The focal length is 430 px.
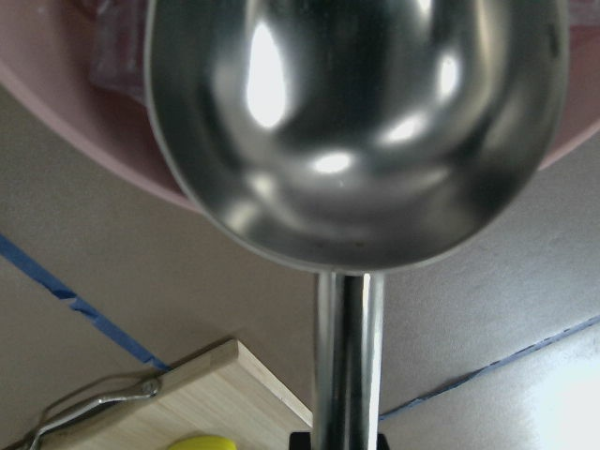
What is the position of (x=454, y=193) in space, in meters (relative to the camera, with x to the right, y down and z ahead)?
(0.043, -0.008, 0.123)

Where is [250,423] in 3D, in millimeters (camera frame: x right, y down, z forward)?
(-38, 152, 330)

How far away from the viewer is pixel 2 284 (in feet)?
0.77

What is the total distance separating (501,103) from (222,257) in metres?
0.17

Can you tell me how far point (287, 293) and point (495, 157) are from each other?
0.597ft

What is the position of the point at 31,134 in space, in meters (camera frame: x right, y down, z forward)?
(-0.120, -0.040, 0.192)

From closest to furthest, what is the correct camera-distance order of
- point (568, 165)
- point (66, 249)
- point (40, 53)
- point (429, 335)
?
point (40, 53) → point (66, 249) → point (568, 165) → point (429, 335)

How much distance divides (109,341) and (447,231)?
23.4cm

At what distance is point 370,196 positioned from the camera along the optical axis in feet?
0.40

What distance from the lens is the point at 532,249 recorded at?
1.002ft

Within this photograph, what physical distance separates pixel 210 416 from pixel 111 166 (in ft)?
0.83

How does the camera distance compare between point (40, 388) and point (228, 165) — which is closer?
point (228, 165)

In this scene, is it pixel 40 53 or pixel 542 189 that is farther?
pixel 542 189

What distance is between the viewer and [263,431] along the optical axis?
1.116 ft

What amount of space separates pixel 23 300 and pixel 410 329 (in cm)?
25.7

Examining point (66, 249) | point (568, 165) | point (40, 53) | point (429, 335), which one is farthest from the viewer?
point (429, 335)

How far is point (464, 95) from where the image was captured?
124mm

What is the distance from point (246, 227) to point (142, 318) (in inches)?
7.15

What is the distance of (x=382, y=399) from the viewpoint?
0.38 metres

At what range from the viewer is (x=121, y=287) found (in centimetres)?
25.1

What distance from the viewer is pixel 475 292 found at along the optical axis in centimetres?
32.0

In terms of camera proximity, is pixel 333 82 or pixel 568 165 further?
pixel 568 165

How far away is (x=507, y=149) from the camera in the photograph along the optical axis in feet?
0.41
